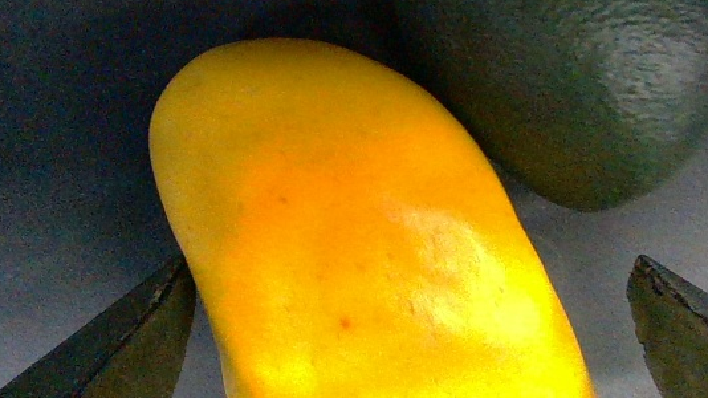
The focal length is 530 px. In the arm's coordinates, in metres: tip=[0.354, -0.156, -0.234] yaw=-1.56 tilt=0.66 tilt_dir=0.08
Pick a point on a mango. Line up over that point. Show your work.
Mango: at (370, 319)
Going straight down, the gripper lands at: (398, 269)
Offset right in the image ≈ -0.004 m
Offset up in the image ≈ -0.005 m
Image right, in the arm's axes = (cos(yaw), sin(yaw)) = (cos(-1.56), sin(-1.56)) = (0.011, -1.000)
Image up, in the arm's axes = (-sin(yaw), cos(yaw)) = (1.000, 0.011)
Move = offset right · image right + offset up · image up = -0.004 · (0.011, -1.000) + (-0.005) · (1.000, 0.011) = (-0.005, 0.004) m
Target = tip + move = (0.354, -0.156) + (-0.005, 0.004) = (0.349, -0.152) m
Distance to move = √((-0.005)² + 0.004²) = 0.006 m
Lined up to begin with (within 0.02 m)? 0.006 < 0.02, so yes
